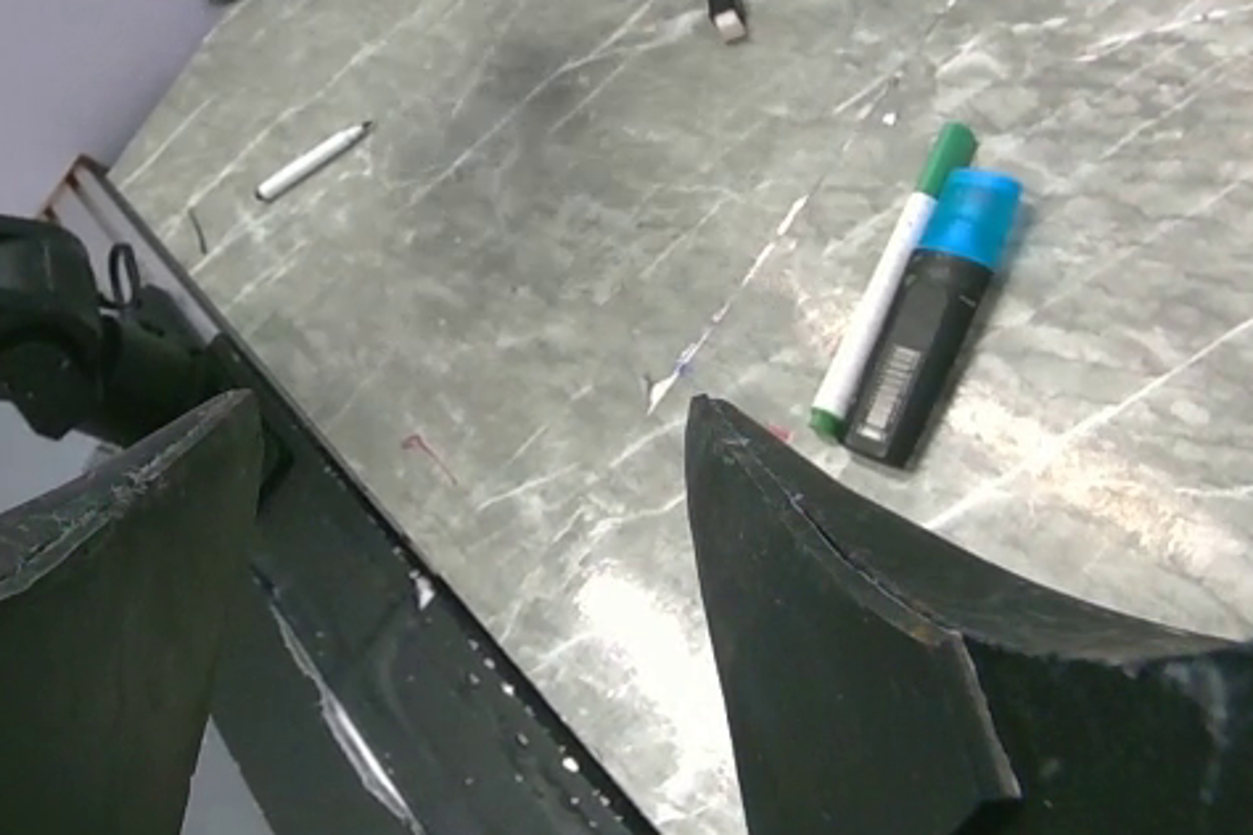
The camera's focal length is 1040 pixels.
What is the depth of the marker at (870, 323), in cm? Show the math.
True size ≈ 12.3 cm
Edges: (819, 434), (963, 128)
Apparent size = √((963 − 819)² + (434 − 128)²) = 338 px
Distance = focal length × true size / apparent size = 1040 × 12.3 / 338 = 37.8 cm
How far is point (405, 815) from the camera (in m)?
0.40
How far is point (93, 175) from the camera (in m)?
0.77
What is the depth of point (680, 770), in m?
0.34
